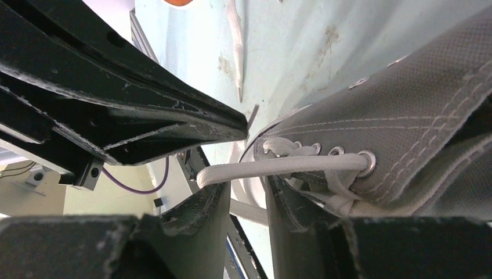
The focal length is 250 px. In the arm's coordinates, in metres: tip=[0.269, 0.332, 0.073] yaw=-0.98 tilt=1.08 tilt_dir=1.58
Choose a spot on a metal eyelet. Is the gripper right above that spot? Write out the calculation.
Metal eyelet: pixel (366, 153)
Where the gripper would land: (323, 146)
Gap right in the picture: about 0.072 m
Gap up in the picture: about 0.037 m (measured parallel to the ground, though from here the point appears below the landing spot)
Picture right, in the arm's axes = (cos(yaw), sin(yaw)) = (cos(-0.98), sin(-0.98)) = (0.557, -0.830)
Picture up, in the arm's axes = (-sin(yaw), cos(yaw)) = (0.830, 0.557)
Move = gap right * picture right + gap up * picture up = 0.072 * (0.557, -0.830) + 0.037 * (0.830, 0.557) = (0.071, -0.039) m
Target = tip + move = (0.269, 0.332) + (0.071, -0.039) = (0.340, 0.293) m
Length of the move = sqrt(0.071^2 + (-0.039)^2) = 0.081 m
Lined up (within 0.02 m)? 0.081 >= 0.02, so no
